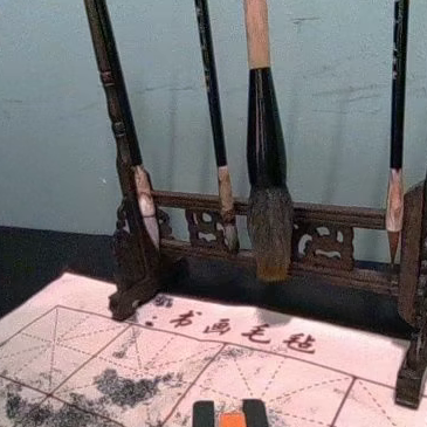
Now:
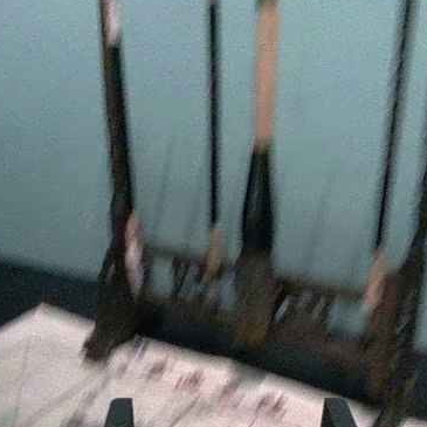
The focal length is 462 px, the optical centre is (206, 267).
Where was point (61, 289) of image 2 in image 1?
[83, 253]
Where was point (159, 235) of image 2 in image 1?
[174, 187]
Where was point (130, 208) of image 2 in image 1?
[135, 162]
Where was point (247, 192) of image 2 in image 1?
[251, 125]
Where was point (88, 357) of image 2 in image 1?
[114, 318]
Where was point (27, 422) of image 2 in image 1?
[61, 383]
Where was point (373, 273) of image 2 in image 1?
[393, 193]
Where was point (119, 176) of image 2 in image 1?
[121, 128]
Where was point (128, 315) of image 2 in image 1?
[148, 271]
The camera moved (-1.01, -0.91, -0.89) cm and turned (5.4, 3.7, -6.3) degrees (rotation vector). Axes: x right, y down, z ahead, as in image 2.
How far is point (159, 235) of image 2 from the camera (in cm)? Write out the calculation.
Match in image 1: (174, 187)
Lens distortion: small
Corrected for the turn = (174, 187) rotated by (-5.4, -3.7, 6.3) degrees = (151, 226)
Parallax in y = 226 - 235 = -9 px, too small to triangulate
Depth by eye ≈ 53.9 cm
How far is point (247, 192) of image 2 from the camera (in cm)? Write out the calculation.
Match in image 1: (251, 125)
Lens distortion: small
Corrected for the turn = (251, 125) rotated by (-5.4, -3.7, 6.3) degrees = (233, 176)
Parallax in y = 176 - 192 = -16 px
Pixels from centre = 176 - 267 = -91 px
Depth = (focal length * move down - pixels from centre * move ahead) / parallax = (462 * (-0.91) - (-91) * (-0.89)) / (-16) = (-420.42 - 80.99) / (-16) = -501.41 / (-16) = 31.3 cm
